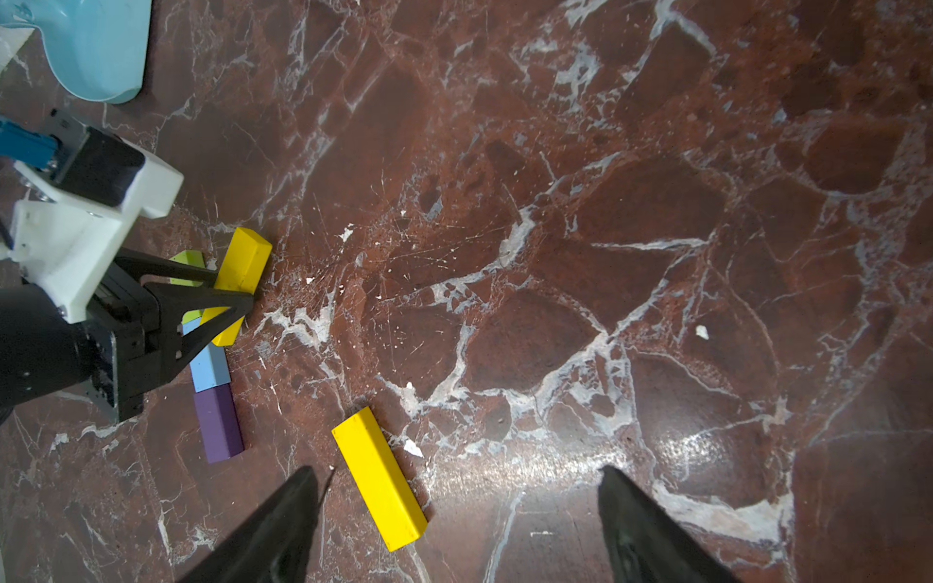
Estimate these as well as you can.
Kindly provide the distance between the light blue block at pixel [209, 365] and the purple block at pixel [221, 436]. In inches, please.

It comes to 2.3 inches.

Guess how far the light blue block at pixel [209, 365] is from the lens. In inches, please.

11.6 inches from the camera.

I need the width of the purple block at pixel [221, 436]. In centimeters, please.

Something like 3.3 centimeters.

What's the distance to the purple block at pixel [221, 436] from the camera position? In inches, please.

About 11.4 inches from the camera.

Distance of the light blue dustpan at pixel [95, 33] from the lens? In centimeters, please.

Around 35.9 centimeters.

